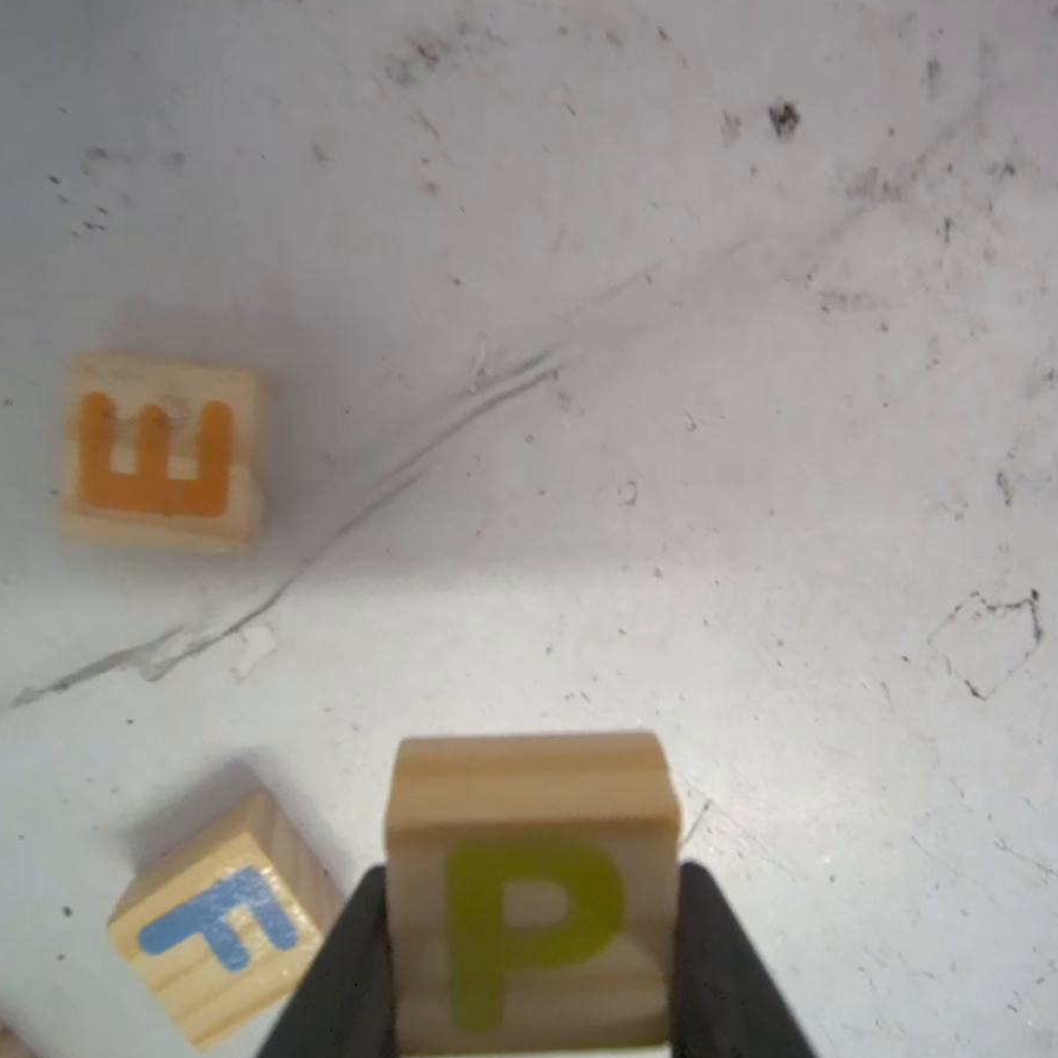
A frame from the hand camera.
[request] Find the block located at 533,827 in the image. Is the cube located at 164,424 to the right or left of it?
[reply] left
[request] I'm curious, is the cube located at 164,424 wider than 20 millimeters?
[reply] Yes.
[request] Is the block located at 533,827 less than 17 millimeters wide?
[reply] No.
